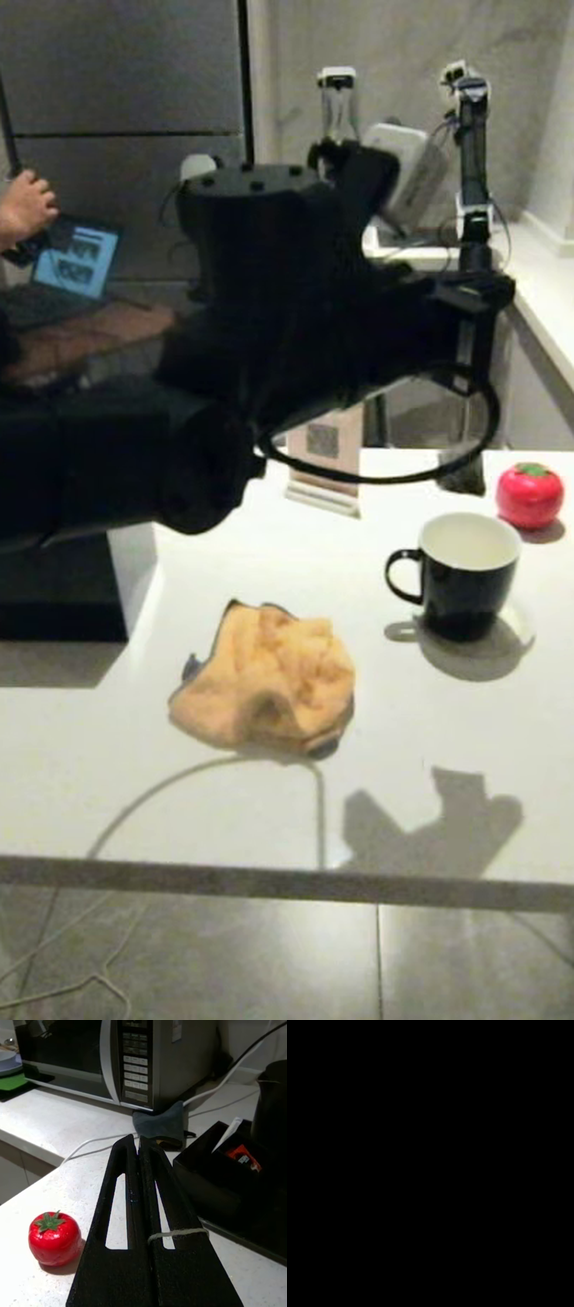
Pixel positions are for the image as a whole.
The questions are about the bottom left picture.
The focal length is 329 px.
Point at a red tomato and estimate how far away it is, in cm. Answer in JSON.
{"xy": [53, 1238], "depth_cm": 44.8}
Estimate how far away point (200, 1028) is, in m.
0.836
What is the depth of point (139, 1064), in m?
0.735
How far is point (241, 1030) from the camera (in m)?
0.902
